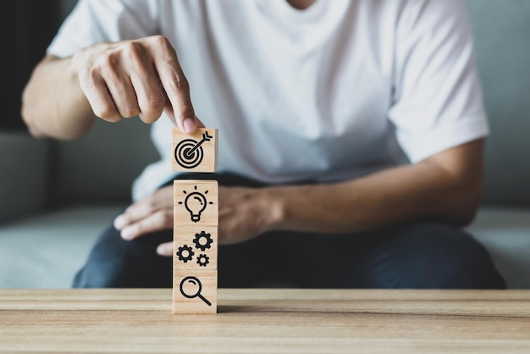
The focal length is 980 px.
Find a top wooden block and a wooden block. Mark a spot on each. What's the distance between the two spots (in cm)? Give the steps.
Top wooden block: pixel (194, 151), depth ≈ 85.0 cm
Wooden block: pixel (195, 202), depth ≈ 85.5 cm
Gap in the image plane ≈ 4.5 cm
Depth gap = 85.5 − 85.0 = 0.5 cm
Distance = √(gap in the image plane² + depth gap²) = √(4.5² + 0.5²) = 4.5 cm
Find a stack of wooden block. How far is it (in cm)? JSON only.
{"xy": [195, 224], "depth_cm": 85.8}
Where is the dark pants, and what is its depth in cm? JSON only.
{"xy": [304, 259], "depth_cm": 118.6}
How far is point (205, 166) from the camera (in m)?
0.851
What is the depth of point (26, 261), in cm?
124.4
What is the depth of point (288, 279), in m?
1.216
